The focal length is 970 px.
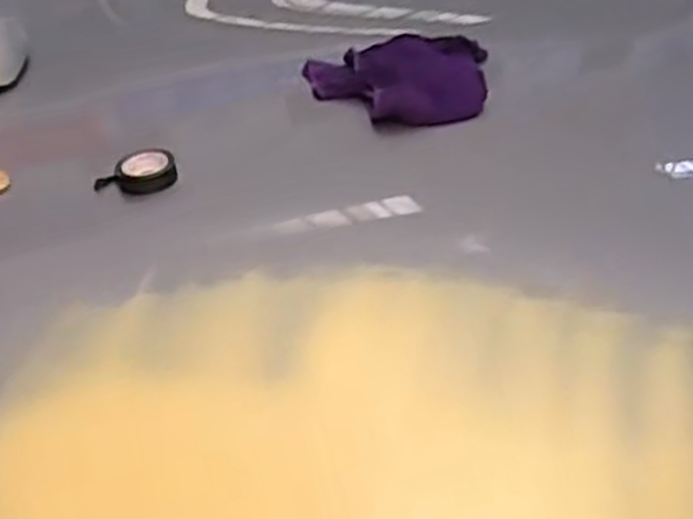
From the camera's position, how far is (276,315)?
75.6 cm

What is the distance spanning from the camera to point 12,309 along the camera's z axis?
0.773 metres

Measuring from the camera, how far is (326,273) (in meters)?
0.756

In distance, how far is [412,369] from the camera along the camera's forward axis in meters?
0.731

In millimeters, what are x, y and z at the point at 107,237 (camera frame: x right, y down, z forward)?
(-208, -19, 837)

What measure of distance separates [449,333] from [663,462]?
172mm

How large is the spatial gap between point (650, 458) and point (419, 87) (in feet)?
1.457

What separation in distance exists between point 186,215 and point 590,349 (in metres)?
0.368

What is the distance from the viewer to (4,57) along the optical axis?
1.147m

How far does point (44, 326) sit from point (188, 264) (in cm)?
12.4

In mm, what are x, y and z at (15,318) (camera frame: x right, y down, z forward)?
(-264, 47, 769)

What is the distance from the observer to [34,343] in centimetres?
75.6

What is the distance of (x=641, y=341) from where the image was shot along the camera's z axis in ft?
2.312

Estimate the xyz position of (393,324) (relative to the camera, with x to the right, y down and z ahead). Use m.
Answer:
(0.035, 0.049, 0.737)

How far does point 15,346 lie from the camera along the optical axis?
2.474ft

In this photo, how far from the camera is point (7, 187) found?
0.928 metres
